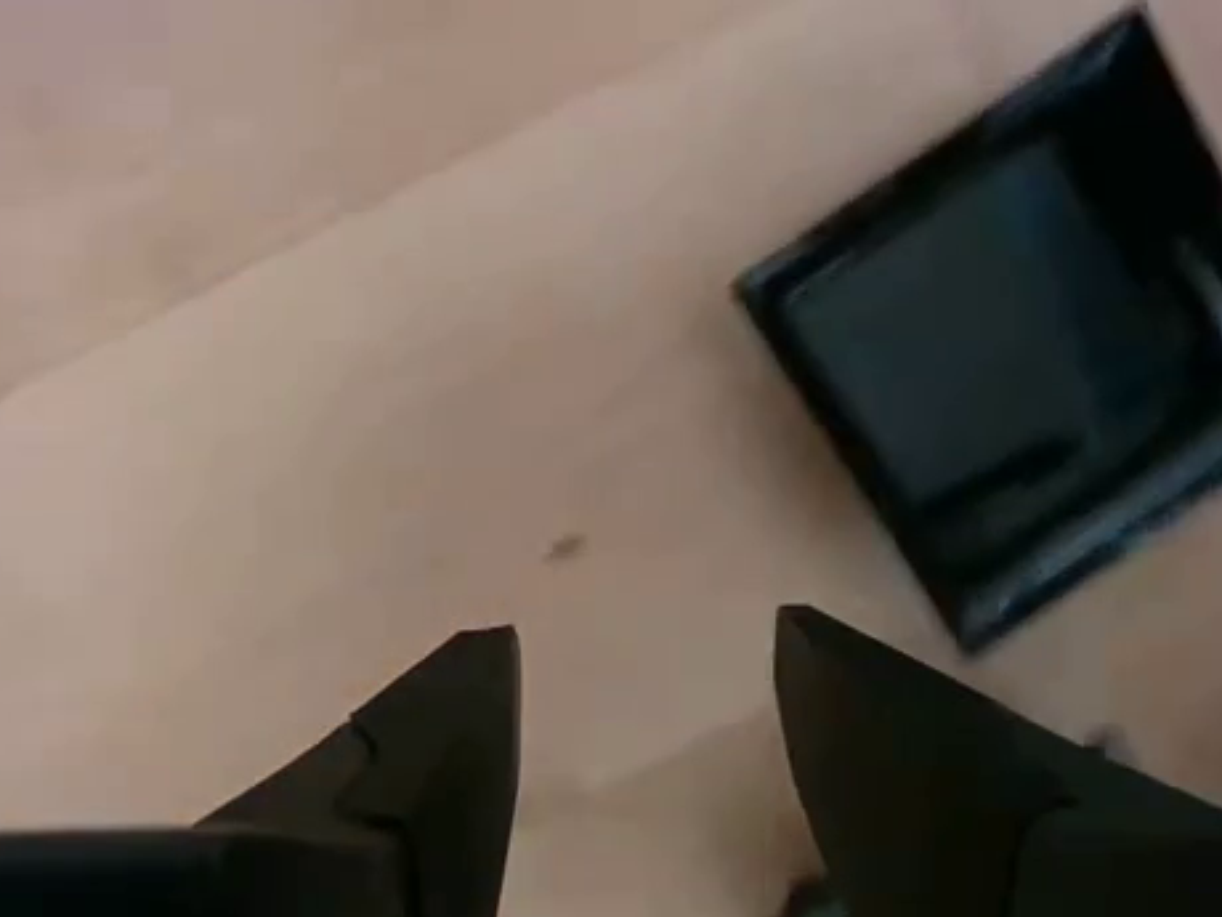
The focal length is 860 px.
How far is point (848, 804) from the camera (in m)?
0.084
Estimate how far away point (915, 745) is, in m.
0.070
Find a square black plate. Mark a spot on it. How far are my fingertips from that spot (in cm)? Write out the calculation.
Where the fingertips would meet: at (639, 638), depth: about 11.0 cm
Square black plate: at (1026, 322), depth: about 12.1 cm
Forward = object depth - fingertip depth = 12.1 - 11.0 = 1.1 cm
Right of the fingertips: about 5.6 cm
Down from the fingertips: about -4.2 cm
Total distance = sqrt(forward^2 + right^2 + down^2) = sqrt(1.1^2 + 5.6^2 + (-4.2)^2) = 7.1 cm
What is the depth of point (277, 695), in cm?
12.5
